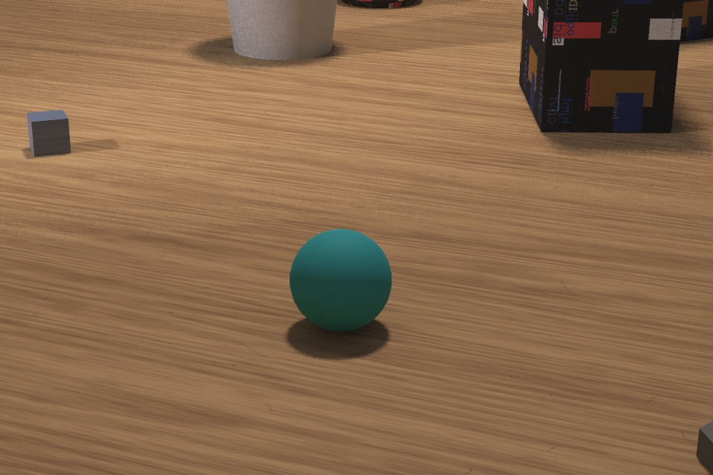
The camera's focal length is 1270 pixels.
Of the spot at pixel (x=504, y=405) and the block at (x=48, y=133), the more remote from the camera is the block at (x=48, y=133).
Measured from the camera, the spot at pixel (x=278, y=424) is 35.2 centimeters away.
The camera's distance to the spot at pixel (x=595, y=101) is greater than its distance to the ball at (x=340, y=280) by 22.9 centimeters.
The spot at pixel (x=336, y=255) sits 39.2 centimeters from the camera.
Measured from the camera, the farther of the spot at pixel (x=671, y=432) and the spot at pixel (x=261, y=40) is the spot at pixel (x=261, y=40).
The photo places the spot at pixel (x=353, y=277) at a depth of 39.0 centimeters.
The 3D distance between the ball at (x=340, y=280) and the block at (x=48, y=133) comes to 24.3 centimeters.
